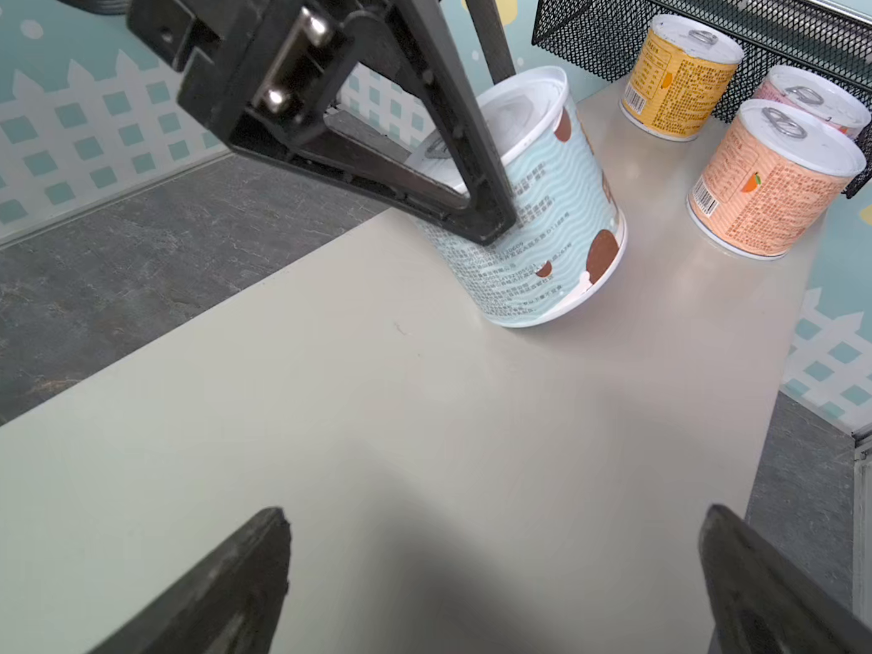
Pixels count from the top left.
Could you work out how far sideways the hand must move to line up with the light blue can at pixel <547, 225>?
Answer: right by 0.8 in
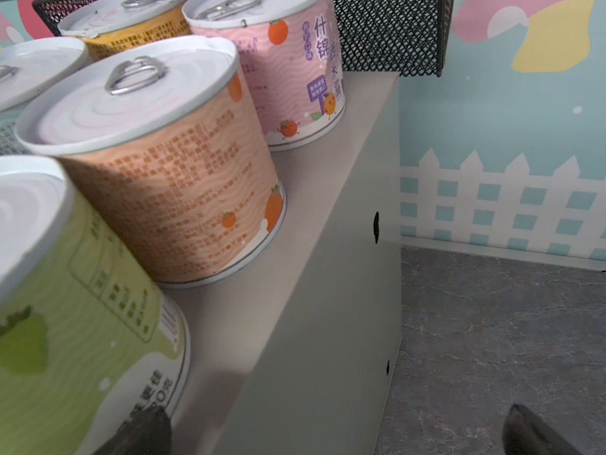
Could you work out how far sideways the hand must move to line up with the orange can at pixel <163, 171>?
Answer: left by 2.0 in
